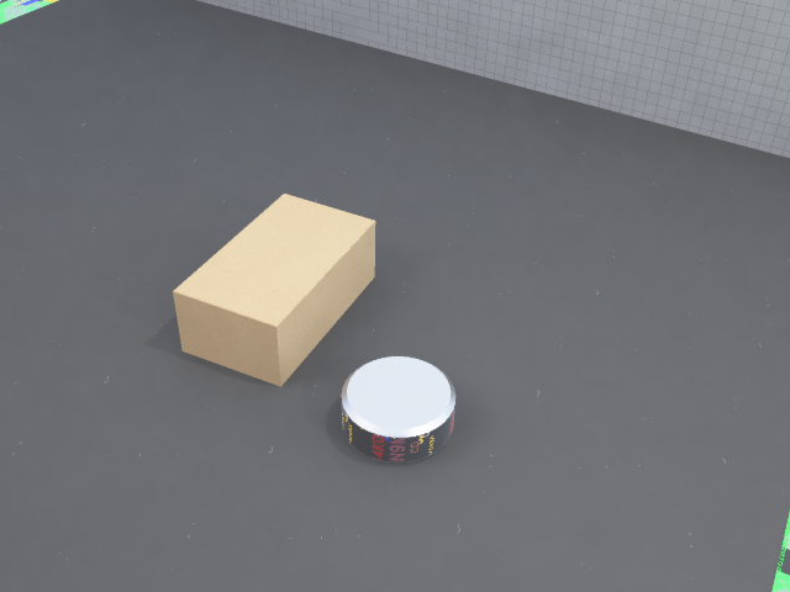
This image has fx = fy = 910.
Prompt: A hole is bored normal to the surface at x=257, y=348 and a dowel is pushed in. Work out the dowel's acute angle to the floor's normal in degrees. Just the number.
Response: 90

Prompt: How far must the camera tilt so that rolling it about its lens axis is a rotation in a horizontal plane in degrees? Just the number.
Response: 52

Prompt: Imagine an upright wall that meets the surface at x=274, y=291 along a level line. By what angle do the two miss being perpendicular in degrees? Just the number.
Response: 0

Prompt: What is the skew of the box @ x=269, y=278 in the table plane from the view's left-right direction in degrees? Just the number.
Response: 64

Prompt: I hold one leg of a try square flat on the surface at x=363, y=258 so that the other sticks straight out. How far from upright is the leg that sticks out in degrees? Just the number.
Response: 90

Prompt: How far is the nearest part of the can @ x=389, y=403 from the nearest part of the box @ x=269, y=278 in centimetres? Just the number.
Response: 6

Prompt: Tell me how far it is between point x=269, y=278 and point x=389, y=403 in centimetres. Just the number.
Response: 15

